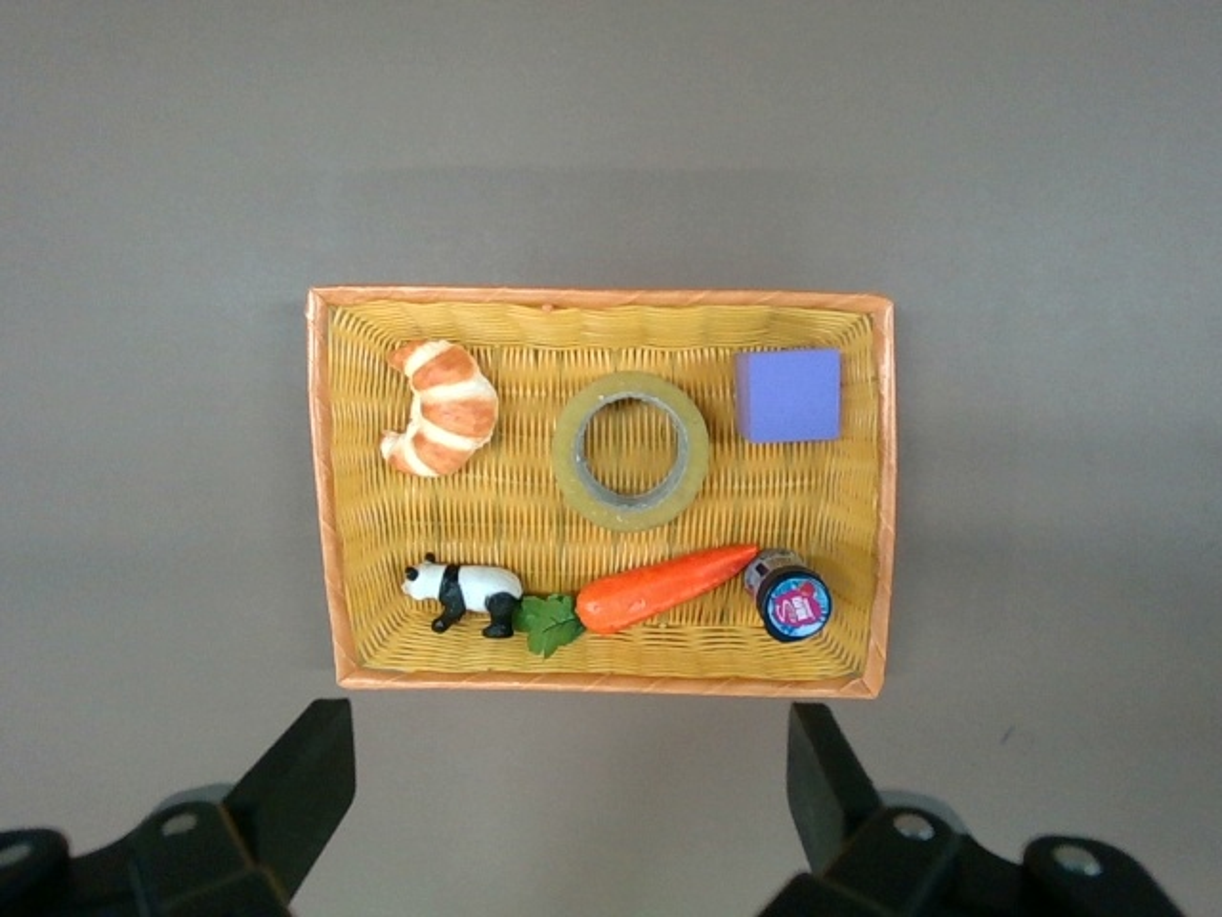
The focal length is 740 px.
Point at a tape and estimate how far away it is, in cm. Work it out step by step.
Position in the image: (613, 511)
Edges: (552, 450), (709, 450)
Size in the image = 709 - 552 = 157 px
Real size ≈ 10.9 cm
Depth = focal length · real size / size in the image = 740 · 10.9 / 157 = 51.4 cm
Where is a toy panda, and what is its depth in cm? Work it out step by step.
Position in the image: (464, 587)
Edges: (401, 586), (516, 608)
Size in the image = √((516 - 401)² + (608 - 586)²) = 117 px
Real size ≈ 8.8 cm
Depth = focal length · real size / size in the image = 740 · 8.8 / 117 = 55.7 cm
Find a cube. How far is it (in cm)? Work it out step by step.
Position in the image: (787, 390)
Edges: (787, 350), (787, 442)
Size in the image = 442 - 350 = 92 px
Real size ≈ 6.1 cm
Depth = focal length · real size / size in the image = 740 · 6.1 / 92 = 49.1 cm
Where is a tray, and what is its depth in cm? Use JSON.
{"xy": [812, 497], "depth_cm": 56.7}
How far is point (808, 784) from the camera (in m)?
0.14
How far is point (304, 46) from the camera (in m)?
0.53
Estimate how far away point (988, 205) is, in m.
0.55
